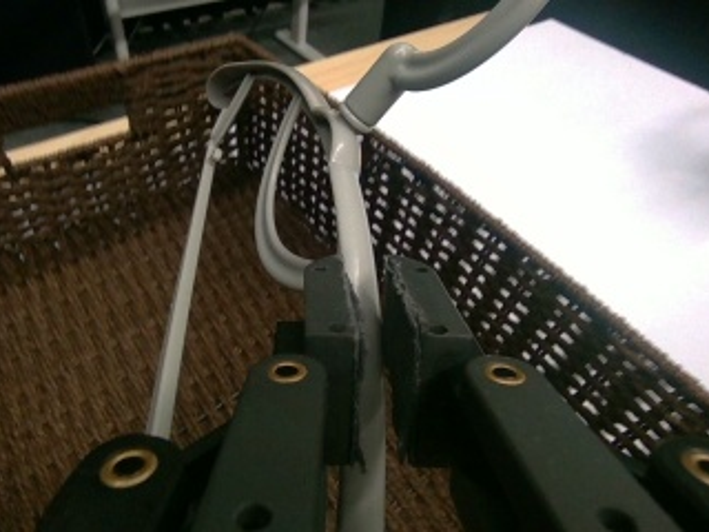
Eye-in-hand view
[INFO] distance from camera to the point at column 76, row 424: 0.259 m
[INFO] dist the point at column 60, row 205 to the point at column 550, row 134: 0.493 m
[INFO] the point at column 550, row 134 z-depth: 0.550 m
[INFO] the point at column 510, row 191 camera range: 0.473 m
